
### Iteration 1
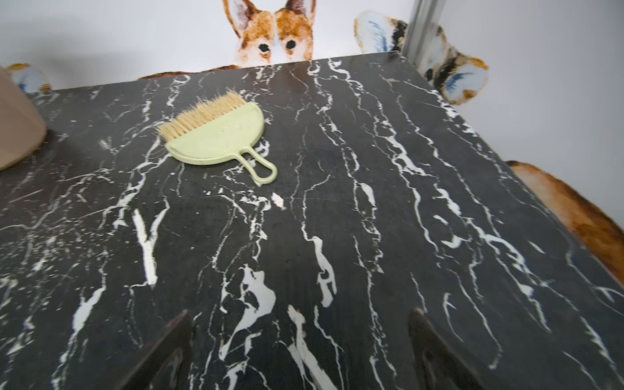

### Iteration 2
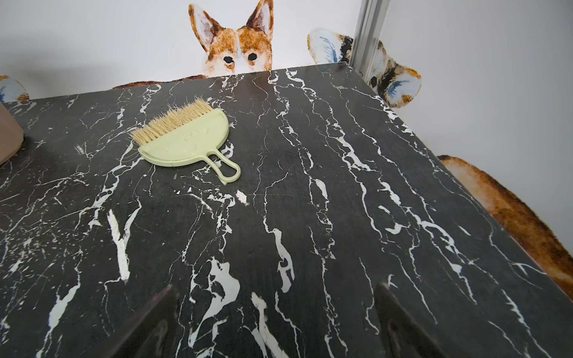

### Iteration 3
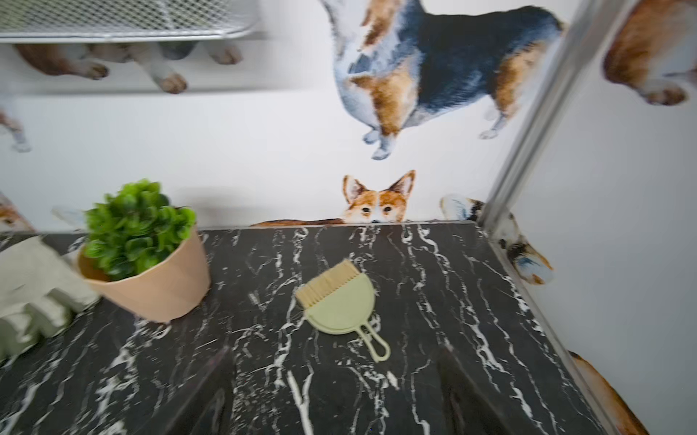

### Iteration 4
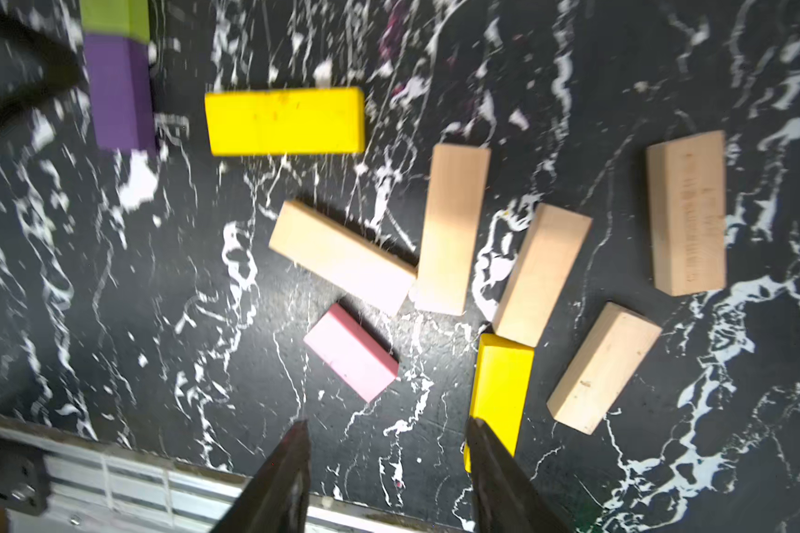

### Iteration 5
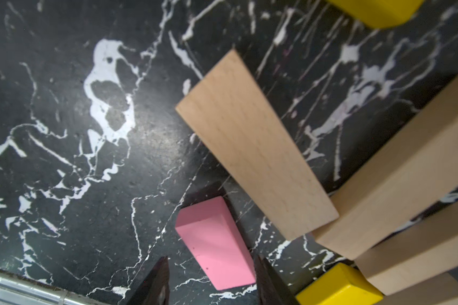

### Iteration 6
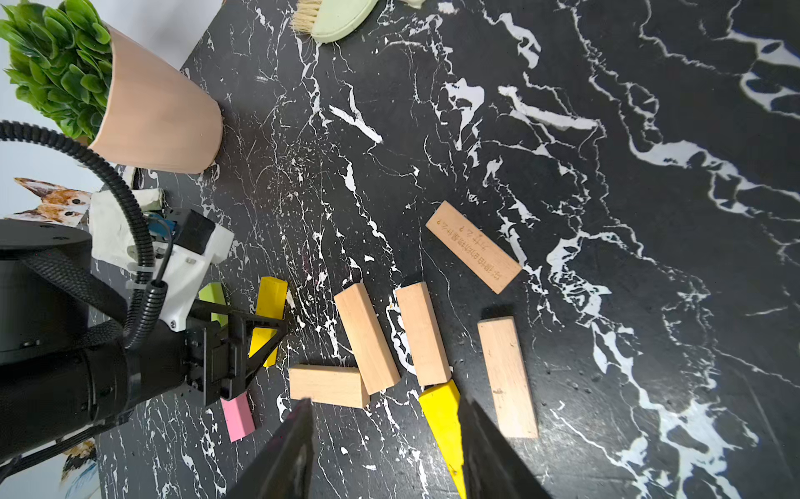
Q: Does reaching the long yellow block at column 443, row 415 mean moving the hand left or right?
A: Right
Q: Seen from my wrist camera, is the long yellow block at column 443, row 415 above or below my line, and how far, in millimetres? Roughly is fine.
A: 114 mm down
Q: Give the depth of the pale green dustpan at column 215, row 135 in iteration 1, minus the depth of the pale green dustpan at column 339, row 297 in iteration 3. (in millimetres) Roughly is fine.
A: -138 mm
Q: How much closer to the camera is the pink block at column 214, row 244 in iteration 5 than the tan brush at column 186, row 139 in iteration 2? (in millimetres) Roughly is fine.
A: 156 mm
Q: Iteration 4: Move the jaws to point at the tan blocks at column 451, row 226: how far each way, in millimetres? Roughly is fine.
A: 32 mm to the right and 25 mm up
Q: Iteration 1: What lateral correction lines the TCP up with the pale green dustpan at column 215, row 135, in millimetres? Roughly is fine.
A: 103 mm to the left
